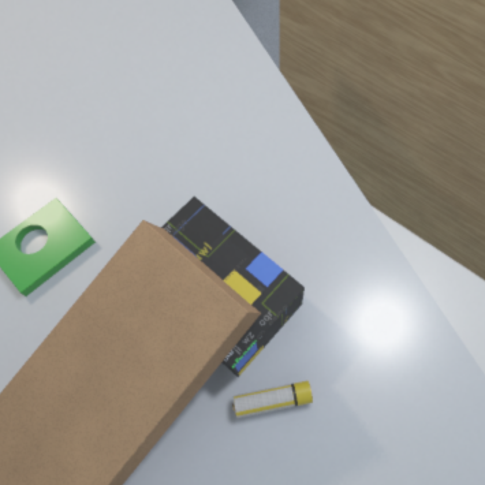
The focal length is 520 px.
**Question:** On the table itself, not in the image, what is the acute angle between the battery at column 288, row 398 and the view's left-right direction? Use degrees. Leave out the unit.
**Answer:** 9

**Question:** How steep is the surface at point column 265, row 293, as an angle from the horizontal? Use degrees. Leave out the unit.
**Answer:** 0

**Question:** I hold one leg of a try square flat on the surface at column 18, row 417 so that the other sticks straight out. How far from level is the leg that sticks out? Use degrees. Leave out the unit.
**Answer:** 73

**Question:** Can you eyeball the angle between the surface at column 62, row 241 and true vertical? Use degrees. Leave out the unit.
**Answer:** 90

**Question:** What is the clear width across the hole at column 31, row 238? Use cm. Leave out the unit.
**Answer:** 2.3

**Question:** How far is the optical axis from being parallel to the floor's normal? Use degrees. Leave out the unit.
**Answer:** 23

